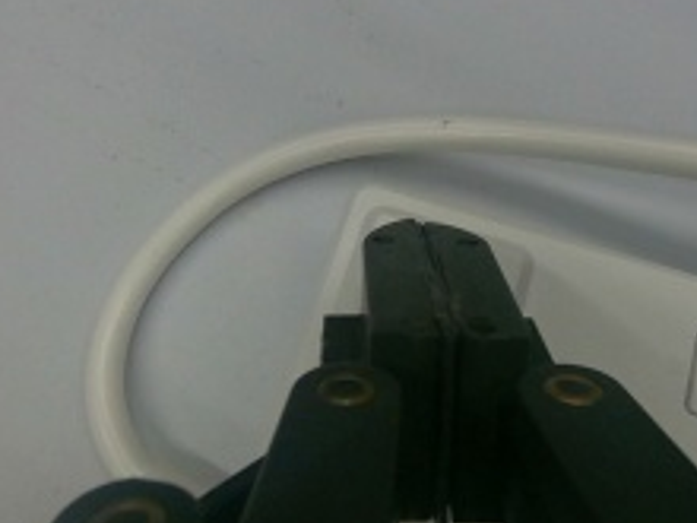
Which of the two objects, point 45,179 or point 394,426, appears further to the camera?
point 45,179

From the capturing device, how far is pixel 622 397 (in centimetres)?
7.0

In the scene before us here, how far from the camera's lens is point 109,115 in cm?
15.6

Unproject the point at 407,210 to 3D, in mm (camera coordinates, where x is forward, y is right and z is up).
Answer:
(100, 9, 7)

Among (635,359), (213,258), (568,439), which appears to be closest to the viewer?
(568,439)

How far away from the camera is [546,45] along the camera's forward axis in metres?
0.154

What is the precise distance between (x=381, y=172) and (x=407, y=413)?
0.079 m

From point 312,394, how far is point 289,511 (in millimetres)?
17

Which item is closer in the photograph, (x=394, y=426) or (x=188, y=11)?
(x=394, y=426)

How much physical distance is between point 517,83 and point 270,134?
0.056 meters

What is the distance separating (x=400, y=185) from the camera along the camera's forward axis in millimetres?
148

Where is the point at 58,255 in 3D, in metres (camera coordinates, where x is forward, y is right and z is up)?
(0.148, -0.062, 0.001)

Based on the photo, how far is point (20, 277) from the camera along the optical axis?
5.78 inches

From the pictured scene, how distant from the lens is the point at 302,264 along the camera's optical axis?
144mm

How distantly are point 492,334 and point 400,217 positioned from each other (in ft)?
0.099

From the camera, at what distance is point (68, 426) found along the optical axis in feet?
0.453

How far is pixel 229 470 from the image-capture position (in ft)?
0.439

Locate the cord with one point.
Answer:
(213,198)
